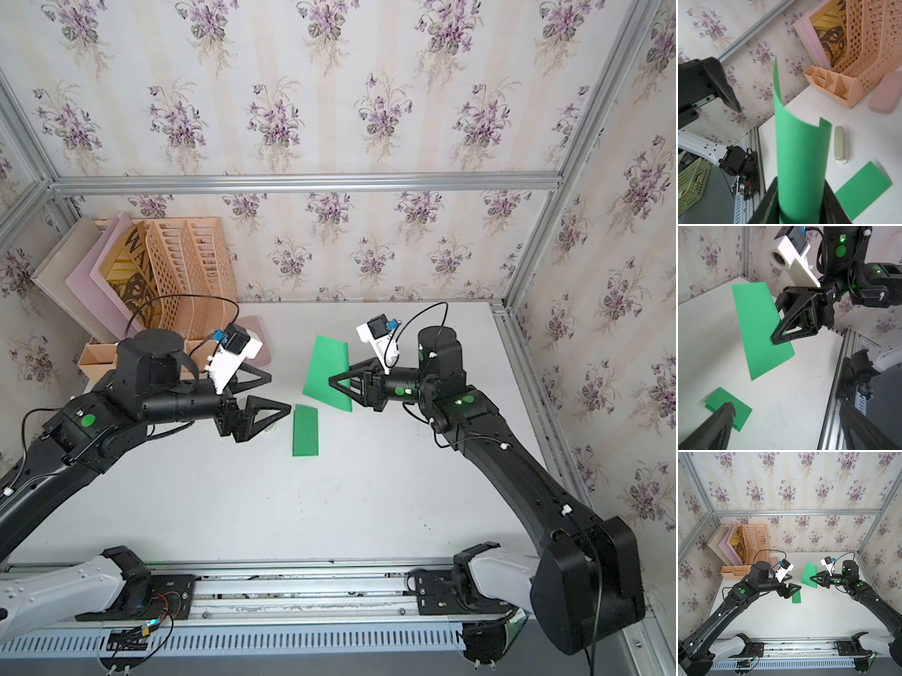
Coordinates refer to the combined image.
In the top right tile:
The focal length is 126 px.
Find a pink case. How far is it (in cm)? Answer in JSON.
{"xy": [888, 93], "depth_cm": 40.5}
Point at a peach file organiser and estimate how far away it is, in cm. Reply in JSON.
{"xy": [868, 48], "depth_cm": 50.9}
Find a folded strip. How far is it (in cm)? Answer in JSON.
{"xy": [863, 186], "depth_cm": 30.0}
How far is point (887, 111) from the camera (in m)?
0.387
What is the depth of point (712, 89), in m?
0.195
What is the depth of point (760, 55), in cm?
66.8
